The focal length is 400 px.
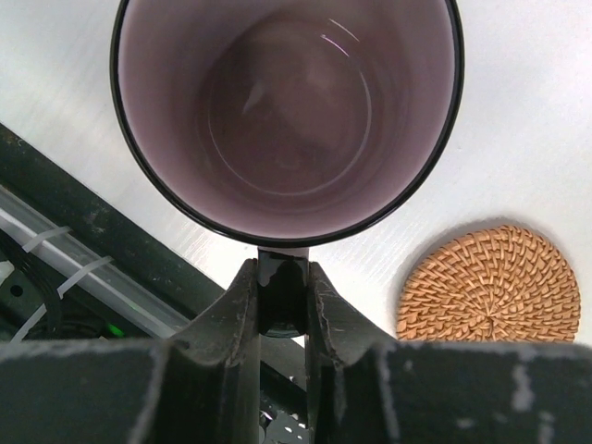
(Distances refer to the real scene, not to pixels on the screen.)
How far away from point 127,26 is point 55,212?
0.139 meters

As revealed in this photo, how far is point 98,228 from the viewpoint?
205 millimetres

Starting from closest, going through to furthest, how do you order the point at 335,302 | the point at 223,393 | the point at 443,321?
1. the point at 223,393
2. the point at 335,302
3. the point at 443,321

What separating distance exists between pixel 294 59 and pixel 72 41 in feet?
0.350

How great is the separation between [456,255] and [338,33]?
12.2cm

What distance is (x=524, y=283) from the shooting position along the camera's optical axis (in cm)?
21.1

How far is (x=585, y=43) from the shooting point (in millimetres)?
193

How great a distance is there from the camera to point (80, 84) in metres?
0.186

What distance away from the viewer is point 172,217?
20.0cm

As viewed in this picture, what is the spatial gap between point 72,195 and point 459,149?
0.647 feet

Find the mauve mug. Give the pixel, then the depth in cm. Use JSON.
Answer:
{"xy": [288, 111], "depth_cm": 17.1}

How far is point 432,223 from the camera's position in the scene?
8.13 inches

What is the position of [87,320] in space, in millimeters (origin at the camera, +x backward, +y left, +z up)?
(-197, 105, -50)

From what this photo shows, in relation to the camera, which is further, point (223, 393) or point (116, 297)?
point (116, 297)

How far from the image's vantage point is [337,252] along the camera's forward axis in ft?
0.680

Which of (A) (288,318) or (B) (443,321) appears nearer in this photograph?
(A) (288,318)

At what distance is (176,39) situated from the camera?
128 mm

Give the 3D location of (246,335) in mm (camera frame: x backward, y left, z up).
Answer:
(-82, 10, -23)
